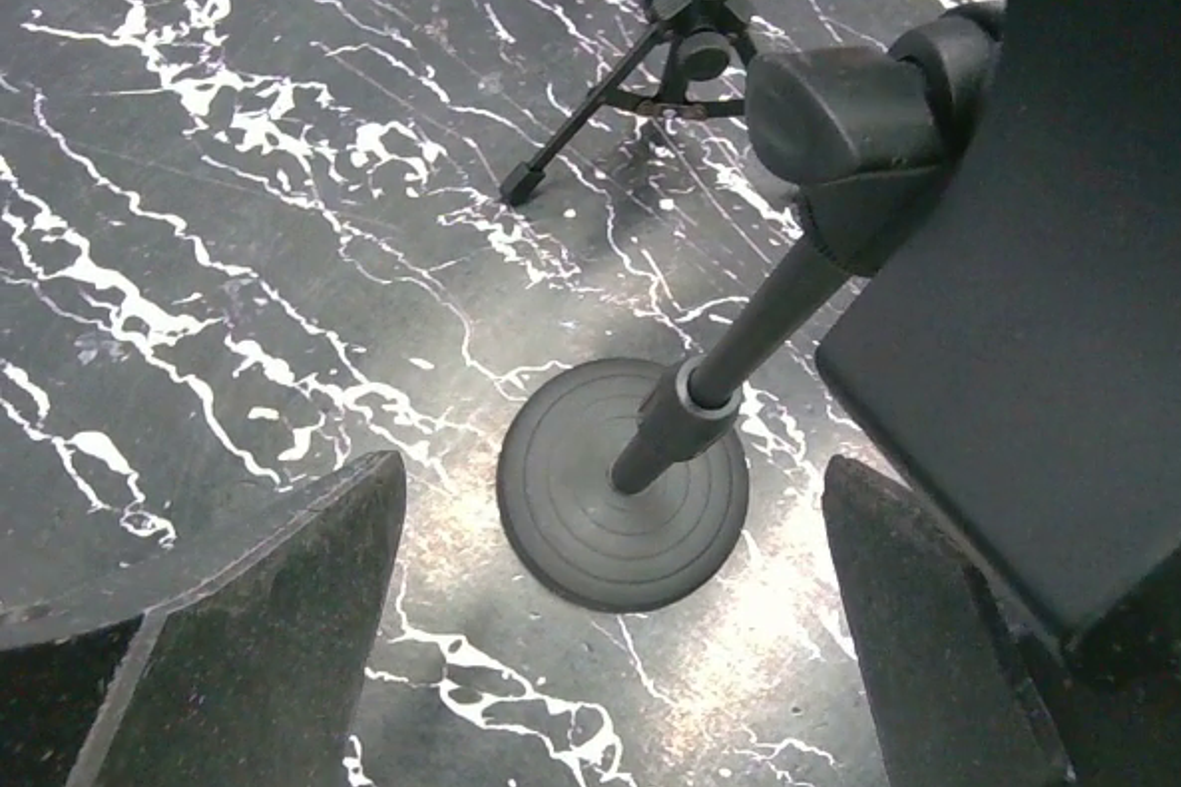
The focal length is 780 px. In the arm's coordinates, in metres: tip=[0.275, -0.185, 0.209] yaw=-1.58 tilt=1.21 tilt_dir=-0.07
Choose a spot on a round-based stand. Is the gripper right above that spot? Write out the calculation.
Round-based stand: at (608, 550)
Going straight down, the gripper lands at: (551, 566)
Offset right in the picture ≈ 0.023 m
Offset up in the picture ≈ 0.006 m
Picture right, in the arm's axes = (cos(yaw), sin(yaw)) = (cos(-1.58), sin(-1.58)) = (-0.009, -1.000)
Picture up, in the arm's axes = (-sin(yaw), cos(yaw)) = (1.000, -0.009)
Move = offset right × picture right + offset up × picture up = 0.023 × (-0.009, -1.000) + 0.006 × (1.000, -0.009) = (0.006, -0.023) m
Goal = tip + move = (0.275, -0.185) + (0.006, -0.023) = (0.281, -0.208) m
Distance to move = √(0.006² + (-0.023)²) = 0.024 m
Lined up (within 0.02 m)? 0.024 ≥ 0.02, so no
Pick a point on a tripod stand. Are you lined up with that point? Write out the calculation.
Tripod stand: at (698, 12)
Going straight down, the gripper lands at: (551, 566)
Offset right in the picture ≈ 0.046 m
Offset up in the picture ≈ 0.210 m
Picture right, in the arm's axes = (cos(yaw), sin(yaw)) = (cos(-1.58), sin(-1.58)) = (-0.009, -1.000)
Picture up, in the arm's axes = (-sin(yaw), cos(yaw)) = (1.000, -0.009)
Move = offset right × picture right + offset up × picture up = 0.046 × (-0.009, -1.000) + 0.210 × (1.000, -0.009) = (0.210, -0.048) m
Goal = tip + move = (0.275, -0.185) + (0.210, -0.048) = (0.485, -0.233) m
Distance to move = √(0.210² + (-0.048)²) = 0.215 m
Lined up (within 0.02 m)? 0.215 ≥ 0.02, so no
